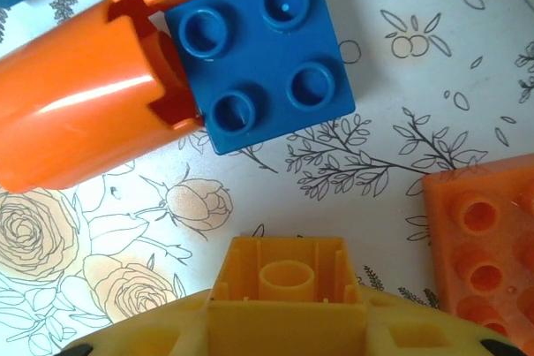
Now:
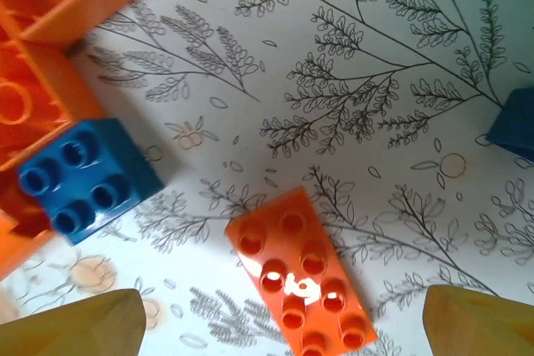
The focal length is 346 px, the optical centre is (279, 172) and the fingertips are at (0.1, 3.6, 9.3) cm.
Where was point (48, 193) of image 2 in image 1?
[215, 61]
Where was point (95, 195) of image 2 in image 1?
[295, 81]
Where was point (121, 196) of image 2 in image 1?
[334, 93]
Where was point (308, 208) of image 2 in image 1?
out of view
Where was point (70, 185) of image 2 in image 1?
[250, 57]
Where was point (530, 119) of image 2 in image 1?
out of view
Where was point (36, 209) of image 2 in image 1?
[182, 84]
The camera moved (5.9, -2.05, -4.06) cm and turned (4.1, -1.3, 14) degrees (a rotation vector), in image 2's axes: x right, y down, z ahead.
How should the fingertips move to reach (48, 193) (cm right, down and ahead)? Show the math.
In image 1: (215, 61)
Lens distortion: small
Without the rotation = (215, 61) rotated by (-4.1, 1.3, -14) degrees = (203, 105)
Shift in x = 203 − 48 = 155 px
Pixels from centre = 203 − 279 = -76 px
Depth = (focal length × move right − pixels from centre × move ahead) ÷ shift = (346 × 5.9 − (-76) × (-4.06)) ÷ 155 = (2041.4 − 308.56) ÷ 155 = 1732.84 ÷ 155 = 11.2 cm
Right of the camera = (x − centre x) × depth ÷ focal length = (48 − 279) × 11.2 ÷ 346 = -7.5 cm
Down from the camera = (y − centre y) × depth ÷ focal length = (193 − 172) × 11.2 ÷ 346 = 0.7 cm
From the fingertips = (right, down, depth) − fingertips = (-7.5, 0.7, 11.2) − (0.1, 3.6, 9.3) = (-7.6, -2.9, 1.9) cm
If I closed now, would that point be between the fingertips? no
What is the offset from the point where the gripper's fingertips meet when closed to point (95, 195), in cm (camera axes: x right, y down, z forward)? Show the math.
In image 1: (295, 81)
Lens distortion: small
Without the rotation = (295, 81) rotated by (-4.1, 1.3, -14) degrees = (283, 105)
Shift in x = 283 − 95 = 188 px
Pixels from centre = 283 − 279 = 4 px
Depth = (focal length × move right − pixels from centre × move ahead) ÷ shift = (346 × 5.9 − 4 × (-4.06)) ÷ 188 = (2041.4 − (-16.24)) ÷ 188 = 2057.64 ÷ 188 = 10.9 cm
Right of the camera = (x − centre x) × depth ÷ focal length = (95 − 279) × 10.9 ÷ 346 = -5.8 cm
Down from the camera = (y − centre y) × depth ÷ focal length = (195 − 172) × 10.9 ÷ 346 = 0.7 cm
From the fingertips = (right, down, depth) − fingertips = (-5.8, 0.7, 10.9) − (0.1, 3.6, 9.3) = (-5.9, -2.9, 1.6) cm
If I closed now, would that point be between the fingertips? no
